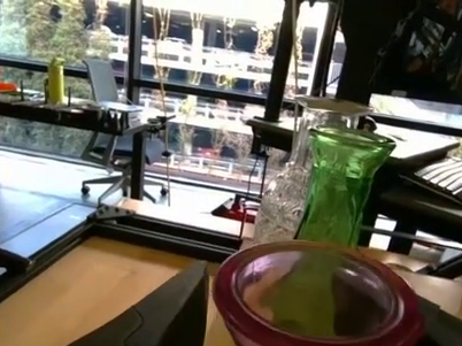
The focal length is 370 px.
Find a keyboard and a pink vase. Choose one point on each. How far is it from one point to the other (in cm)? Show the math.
Keyboard: pixel (456, 179), depth ≈ 91.6 cm
Pink vase: pixel (316, 305), depth ≈ 9.2 cm
Difference across the image ≈ 53.5 cm
Depth difference = 91.6 - 9.2 = 82.4 cm
Straight-line distance = √(difference across the image² + depth difference²) = √(53.5² + 82.4²) = 98.2 cm
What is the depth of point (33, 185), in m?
2.94
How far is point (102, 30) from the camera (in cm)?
312.5
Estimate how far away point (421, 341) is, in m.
0.07
